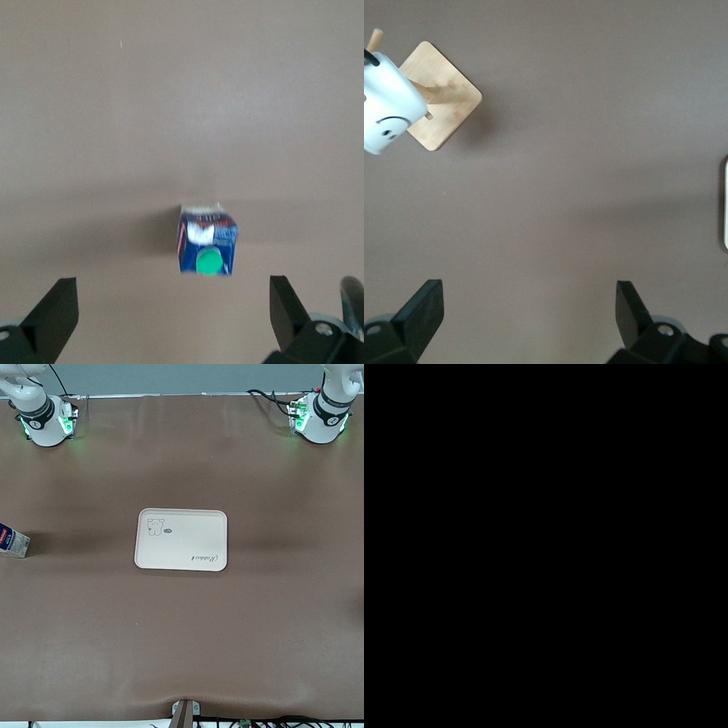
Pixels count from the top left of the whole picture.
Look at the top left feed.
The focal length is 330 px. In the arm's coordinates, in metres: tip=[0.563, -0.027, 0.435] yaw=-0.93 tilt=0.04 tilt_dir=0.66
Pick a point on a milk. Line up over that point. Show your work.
Milk: at (208, 241)
Going straight down, the gripper lands at: (186, 178)
Error right in the image ~ 0.029 m
Error up in the image ~ -0.055 m
Image right, in the arm's axes = (cos(yaw), sin(yaw)) = (cos(-0.93), sin(-0.93)) = (0.598, -0.802)
Image up, in the arm's axes = (-sin(yaw), cos(yaw)) = (0.802, 0.598)
Move = error right * image right + error up * image up = 0.029 * (0.598, -0.802) + (-0.055) * (0.802, 0.598) = (-0.027, -0.056) m
Goal = tip + move = (0.563, -0.027) + (-0.027, -0.056) = (0.536, -0.083) m
Distance to move = sqrt((-0.027)**2 + (-0.056)**2) = 0.062 m
Lined up already (within 0.02 m)? 0.062 >= 0.02, so no
